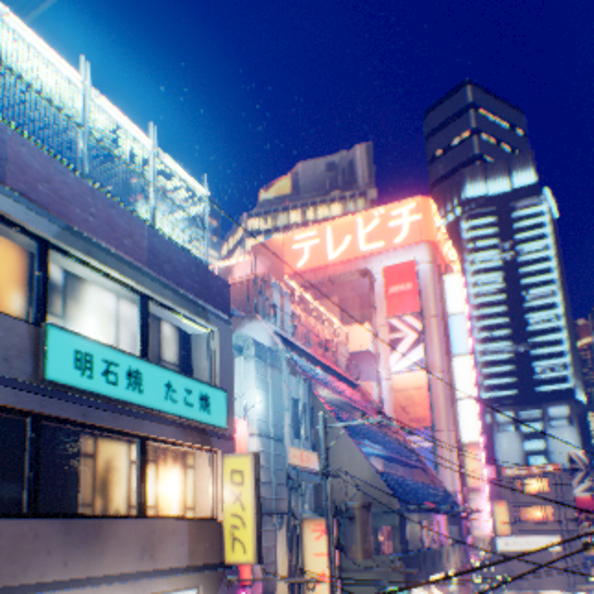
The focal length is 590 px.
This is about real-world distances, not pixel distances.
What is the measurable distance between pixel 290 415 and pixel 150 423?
36.0 feet

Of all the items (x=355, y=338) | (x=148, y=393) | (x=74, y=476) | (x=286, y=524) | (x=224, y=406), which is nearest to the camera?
(x=74, y=476)

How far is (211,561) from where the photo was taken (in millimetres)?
12040

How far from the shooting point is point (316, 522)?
2010 cm

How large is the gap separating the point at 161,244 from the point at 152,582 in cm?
702

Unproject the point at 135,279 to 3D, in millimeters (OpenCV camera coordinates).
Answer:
(-3269, -286, 11888)

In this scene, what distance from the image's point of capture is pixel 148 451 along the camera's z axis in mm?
11923

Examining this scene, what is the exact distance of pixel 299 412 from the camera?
22981 mm

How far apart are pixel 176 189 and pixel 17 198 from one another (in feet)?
246

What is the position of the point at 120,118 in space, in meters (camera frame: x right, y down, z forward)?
(-3.68, -3.54, 12.78)

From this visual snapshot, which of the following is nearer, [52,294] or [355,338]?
[52,294]

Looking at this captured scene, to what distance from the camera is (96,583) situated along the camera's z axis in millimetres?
8861

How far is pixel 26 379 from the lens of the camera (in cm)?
866

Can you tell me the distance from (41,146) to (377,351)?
3852 centimetres

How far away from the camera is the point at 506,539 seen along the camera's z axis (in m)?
61.9

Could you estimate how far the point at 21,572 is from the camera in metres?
7.62

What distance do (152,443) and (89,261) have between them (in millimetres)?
4033

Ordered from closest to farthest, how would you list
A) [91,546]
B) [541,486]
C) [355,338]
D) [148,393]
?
[91,546] → [148,393] → [355,338] → [541,486]

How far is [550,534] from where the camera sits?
6099cm

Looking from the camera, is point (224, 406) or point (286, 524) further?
point (286, 524)

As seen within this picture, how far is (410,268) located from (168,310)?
3765 centimetres

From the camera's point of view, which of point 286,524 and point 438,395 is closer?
point 286,524

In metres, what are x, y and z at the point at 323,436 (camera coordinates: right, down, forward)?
(0.79, 4.31, 17.66)
